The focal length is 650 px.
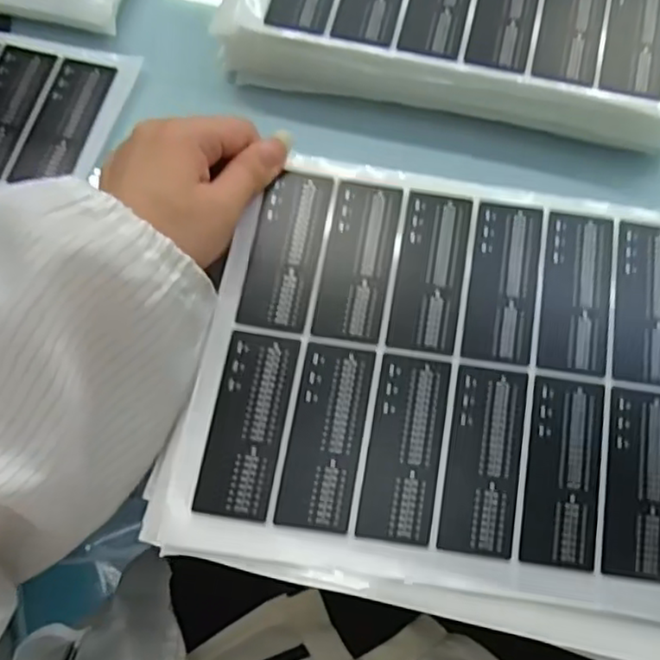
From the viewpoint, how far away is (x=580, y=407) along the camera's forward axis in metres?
0.313

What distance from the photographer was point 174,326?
0.312m

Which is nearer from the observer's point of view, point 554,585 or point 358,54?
point 554,585

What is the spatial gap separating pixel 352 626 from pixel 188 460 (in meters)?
0.164

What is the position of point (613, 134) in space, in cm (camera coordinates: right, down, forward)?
(16.6, -11.1, 37.9)

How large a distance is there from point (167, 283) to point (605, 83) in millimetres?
265

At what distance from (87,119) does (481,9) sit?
24.2cm

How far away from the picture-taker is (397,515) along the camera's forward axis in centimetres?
29.9

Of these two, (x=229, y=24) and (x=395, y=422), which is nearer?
(x=395, y=422)

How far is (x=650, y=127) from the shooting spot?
368 millimetres

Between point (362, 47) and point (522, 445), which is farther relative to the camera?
point (362, 47)

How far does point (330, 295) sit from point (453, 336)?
0.067 m

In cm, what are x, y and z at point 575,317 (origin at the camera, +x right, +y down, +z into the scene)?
(12.9, -0.5, 33.2)

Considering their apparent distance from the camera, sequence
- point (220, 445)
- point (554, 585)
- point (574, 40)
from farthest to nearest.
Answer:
1. point (574, 40)
2. point (220, 445)
3. point (554, 585)

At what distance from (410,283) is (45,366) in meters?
0.178

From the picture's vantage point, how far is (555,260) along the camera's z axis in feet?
1.135

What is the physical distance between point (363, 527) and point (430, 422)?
0.200 feet

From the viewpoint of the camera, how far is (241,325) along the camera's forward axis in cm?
34.1

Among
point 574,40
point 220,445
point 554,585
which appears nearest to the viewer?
point 554,585

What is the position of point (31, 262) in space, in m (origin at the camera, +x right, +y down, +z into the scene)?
(-0.123, -0.026, 0.293)

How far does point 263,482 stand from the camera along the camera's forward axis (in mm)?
309

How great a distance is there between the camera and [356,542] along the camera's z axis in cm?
29.7

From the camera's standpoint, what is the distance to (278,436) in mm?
318
